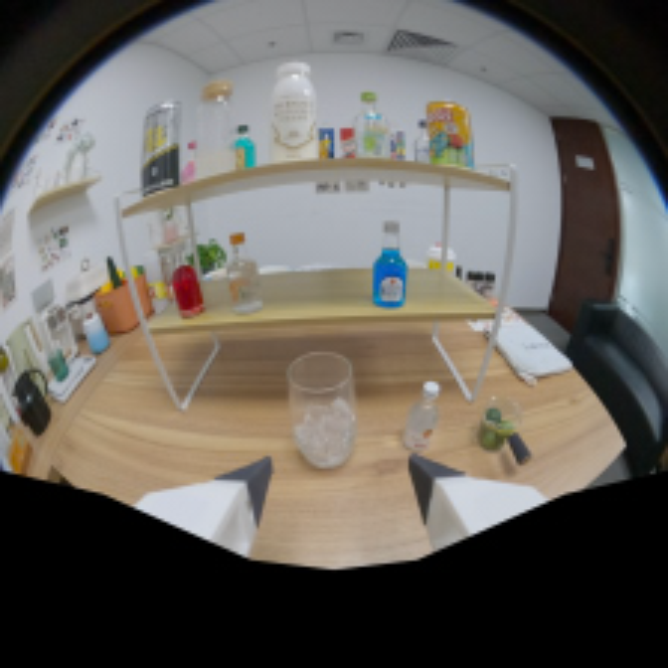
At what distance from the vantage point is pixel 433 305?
30.7 centimetres

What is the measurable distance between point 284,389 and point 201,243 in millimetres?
1904

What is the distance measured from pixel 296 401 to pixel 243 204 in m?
2.064

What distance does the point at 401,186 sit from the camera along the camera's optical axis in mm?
1772

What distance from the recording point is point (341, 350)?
20.38 inches

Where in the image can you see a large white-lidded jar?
(293, 108)

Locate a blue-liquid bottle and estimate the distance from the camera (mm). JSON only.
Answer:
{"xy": [389, 275], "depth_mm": 282}

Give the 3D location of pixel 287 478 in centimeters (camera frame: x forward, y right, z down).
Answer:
(27.8, -5.6, 17.2)

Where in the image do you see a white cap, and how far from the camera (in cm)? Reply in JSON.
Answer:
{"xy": [430, 389], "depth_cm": 26.4}

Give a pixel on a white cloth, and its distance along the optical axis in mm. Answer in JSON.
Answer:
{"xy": [529, 350], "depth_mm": 445}

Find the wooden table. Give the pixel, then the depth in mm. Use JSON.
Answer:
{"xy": [180, 433], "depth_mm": 328}

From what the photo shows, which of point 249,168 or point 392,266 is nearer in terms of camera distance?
point 249,168

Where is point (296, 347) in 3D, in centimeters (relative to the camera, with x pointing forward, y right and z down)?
(53.5, -7.7, 2.4)

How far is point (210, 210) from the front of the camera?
182.0cm

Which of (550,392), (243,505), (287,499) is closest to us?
(243,505)

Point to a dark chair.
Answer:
[621, 371]

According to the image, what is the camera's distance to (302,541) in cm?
20.5

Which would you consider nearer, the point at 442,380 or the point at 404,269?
the point at 404,269

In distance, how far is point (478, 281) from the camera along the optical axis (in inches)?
28.34

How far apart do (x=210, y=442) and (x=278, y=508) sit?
0.145m

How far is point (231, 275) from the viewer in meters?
0.282

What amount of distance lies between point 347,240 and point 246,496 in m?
2.093

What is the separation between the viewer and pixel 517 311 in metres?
2.308
